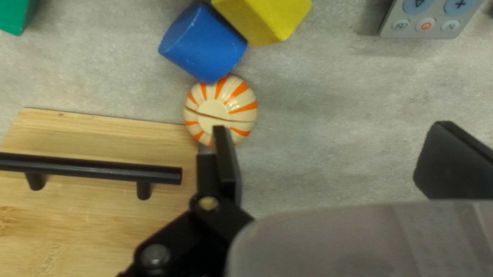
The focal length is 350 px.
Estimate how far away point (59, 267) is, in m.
0.210
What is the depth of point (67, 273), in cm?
20.8
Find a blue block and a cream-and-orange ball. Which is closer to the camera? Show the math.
Blue block: at (202, 42), depth ≈ 20.7 cm
Cream-and-orange ball: at (229, 102), depth ≈ 23.7 cm
Comparison: 20.7 < 23.7
Closer: blue block
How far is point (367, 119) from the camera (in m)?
0.295
